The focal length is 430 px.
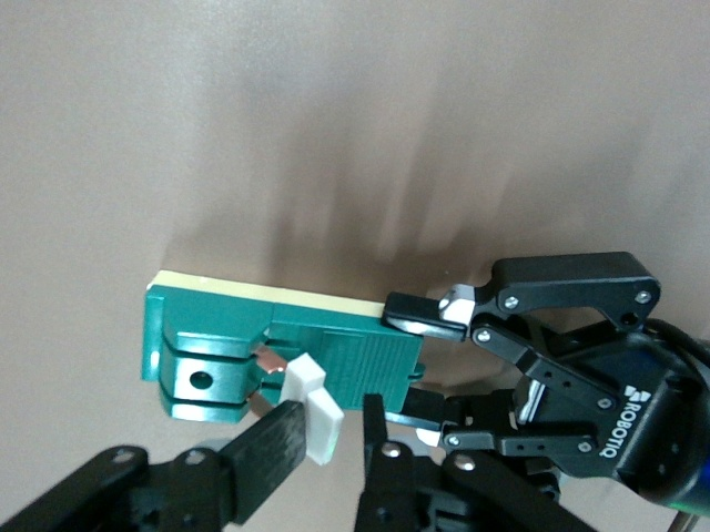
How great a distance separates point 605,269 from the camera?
162 millimetres

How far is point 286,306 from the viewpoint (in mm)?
184

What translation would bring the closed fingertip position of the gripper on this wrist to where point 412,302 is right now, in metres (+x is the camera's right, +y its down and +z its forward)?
(0.035, -0.045, 0.028)

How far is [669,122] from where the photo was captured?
192mm

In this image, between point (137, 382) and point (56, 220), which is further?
point (137, 382)

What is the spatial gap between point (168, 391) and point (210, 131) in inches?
4.08

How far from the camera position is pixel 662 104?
0.620ft

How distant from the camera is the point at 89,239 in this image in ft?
0.60

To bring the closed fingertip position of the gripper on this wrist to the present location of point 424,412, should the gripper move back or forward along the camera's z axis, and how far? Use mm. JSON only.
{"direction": "forward", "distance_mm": 44}

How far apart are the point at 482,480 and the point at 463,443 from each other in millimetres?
106

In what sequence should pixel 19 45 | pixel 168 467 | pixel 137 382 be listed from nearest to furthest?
pixel 168 467 < pixel 19 45 < pixel 137 382

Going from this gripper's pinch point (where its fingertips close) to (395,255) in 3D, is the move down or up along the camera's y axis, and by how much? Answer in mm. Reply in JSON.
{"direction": "up", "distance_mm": 66}

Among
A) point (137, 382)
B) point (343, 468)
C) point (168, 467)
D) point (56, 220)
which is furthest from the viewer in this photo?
point (343, 468)

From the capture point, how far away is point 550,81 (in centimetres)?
18.0

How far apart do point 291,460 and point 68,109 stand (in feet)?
0.51

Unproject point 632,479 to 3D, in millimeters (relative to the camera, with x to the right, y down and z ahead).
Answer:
(119, 92, 184)

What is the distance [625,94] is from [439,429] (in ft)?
0.57

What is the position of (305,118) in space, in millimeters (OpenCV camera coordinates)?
(-21, -61, 175)

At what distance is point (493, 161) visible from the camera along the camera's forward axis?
0.19 metres

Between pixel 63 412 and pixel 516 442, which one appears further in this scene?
pixel 63 412

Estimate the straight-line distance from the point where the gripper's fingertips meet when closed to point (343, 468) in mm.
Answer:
100

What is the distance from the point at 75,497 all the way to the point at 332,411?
0.08 m

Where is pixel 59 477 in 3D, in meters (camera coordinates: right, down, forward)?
(-0.159, 0.112, 0.227)

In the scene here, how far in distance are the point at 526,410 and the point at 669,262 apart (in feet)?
0.37

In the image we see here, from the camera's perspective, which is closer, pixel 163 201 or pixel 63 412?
pixel 163 201

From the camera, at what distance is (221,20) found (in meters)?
0.16

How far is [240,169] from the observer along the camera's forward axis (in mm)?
179
